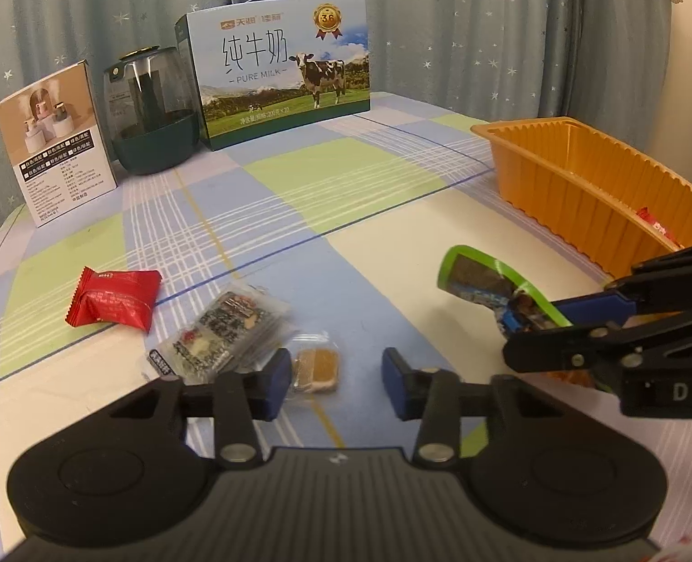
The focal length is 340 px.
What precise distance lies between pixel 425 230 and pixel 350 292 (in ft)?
0.294

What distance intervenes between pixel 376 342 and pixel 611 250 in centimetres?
19.2

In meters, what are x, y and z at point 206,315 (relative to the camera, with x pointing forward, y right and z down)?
(0.173, -0.076, 0.019)

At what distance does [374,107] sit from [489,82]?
26.55 inches

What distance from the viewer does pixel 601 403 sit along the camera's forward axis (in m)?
0.140

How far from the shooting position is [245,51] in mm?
357

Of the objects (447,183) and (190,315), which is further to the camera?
(447,183)

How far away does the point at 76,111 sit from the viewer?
0.273 m

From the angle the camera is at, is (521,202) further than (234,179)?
No

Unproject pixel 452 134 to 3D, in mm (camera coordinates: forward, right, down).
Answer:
(425, 150, -203)

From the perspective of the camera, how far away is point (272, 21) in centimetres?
35.0

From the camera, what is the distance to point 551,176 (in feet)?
0.710

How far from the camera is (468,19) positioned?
0.749 meters

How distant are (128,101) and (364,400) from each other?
420mm

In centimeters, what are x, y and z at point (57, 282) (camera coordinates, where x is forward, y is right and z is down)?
(22.4, -26.0, 0.3)

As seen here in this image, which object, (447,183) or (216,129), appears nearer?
(447,183)

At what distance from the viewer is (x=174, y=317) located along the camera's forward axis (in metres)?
0.199

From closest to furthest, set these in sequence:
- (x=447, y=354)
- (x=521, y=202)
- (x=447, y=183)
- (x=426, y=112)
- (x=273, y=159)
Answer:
(x=447, y=354), (x=521, y=202), (x=447, y=183), (x=273, y=159), (x=426, y=112)

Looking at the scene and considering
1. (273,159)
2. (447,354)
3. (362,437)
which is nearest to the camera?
(362,437)

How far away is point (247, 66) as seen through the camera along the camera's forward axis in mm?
372

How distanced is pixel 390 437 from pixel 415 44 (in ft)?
2.857

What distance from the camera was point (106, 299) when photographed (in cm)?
17.8

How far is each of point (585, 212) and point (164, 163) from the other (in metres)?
0.456
